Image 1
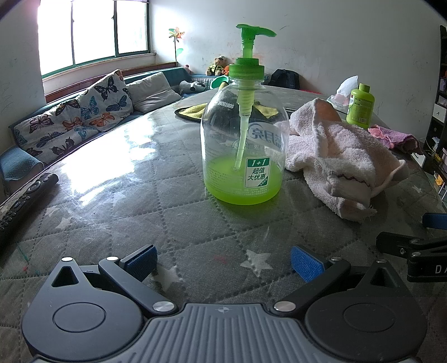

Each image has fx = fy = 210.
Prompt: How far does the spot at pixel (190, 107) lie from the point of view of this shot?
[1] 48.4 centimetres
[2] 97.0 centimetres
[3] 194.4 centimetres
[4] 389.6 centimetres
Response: 1

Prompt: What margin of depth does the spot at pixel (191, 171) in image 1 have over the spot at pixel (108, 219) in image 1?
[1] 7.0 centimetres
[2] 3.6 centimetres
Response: 1

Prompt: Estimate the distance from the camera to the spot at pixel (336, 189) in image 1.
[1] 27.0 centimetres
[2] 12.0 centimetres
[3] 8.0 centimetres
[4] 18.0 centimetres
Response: 2

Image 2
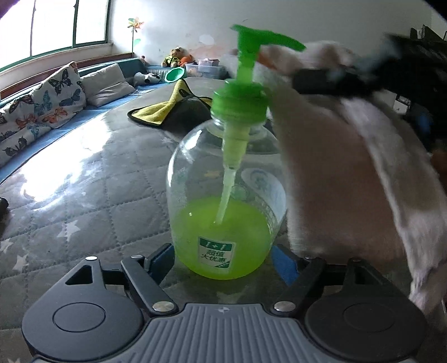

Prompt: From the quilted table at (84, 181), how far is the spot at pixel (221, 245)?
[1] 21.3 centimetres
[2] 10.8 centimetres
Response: 1

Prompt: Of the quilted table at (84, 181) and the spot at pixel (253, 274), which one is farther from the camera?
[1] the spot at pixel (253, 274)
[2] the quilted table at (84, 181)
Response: 2

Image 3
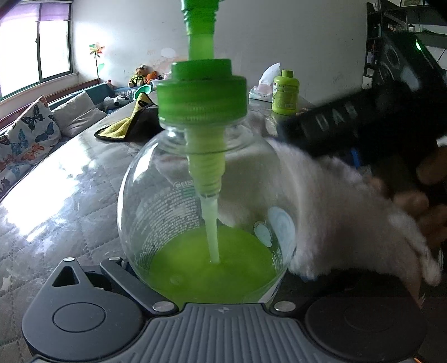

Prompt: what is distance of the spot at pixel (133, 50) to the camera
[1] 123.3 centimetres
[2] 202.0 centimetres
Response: 2

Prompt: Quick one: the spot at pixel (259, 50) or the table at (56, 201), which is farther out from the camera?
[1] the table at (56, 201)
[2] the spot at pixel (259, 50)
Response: 2

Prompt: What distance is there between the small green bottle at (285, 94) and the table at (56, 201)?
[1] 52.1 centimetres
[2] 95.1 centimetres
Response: 1

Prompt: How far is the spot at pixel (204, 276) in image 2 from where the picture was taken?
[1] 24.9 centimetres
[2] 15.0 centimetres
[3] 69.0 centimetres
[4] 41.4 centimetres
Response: 2

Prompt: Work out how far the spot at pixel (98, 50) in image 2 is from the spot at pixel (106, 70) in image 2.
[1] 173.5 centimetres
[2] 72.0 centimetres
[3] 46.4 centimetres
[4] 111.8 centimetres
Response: 4

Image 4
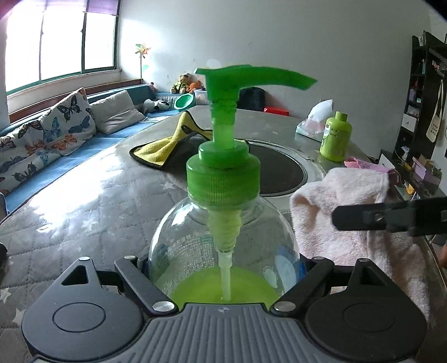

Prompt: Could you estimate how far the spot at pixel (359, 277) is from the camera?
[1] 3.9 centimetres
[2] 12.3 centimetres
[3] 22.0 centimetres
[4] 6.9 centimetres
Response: 4

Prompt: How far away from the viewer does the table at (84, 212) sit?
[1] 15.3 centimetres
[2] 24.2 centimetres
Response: 2

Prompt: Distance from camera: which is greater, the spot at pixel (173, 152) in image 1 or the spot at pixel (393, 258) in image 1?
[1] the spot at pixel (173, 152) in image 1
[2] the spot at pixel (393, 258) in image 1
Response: 1

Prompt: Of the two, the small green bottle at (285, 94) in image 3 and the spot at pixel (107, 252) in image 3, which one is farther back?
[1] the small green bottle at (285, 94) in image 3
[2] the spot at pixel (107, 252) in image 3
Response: 1

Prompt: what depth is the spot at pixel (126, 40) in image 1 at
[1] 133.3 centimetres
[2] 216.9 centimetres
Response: 2

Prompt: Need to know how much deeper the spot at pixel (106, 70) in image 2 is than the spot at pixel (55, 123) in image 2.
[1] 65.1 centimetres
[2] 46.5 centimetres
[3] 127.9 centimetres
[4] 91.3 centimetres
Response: 2

